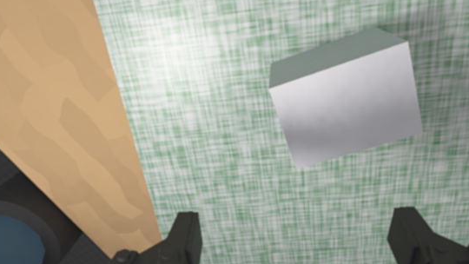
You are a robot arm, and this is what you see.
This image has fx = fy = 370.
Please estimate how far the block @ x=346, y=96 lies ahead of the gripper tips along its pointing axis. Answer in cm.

About 7.9 cm.

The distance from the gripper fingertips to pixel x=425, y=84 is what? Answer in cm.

Close to 18.3 cm.

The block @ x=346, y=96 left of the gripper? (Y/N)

N.

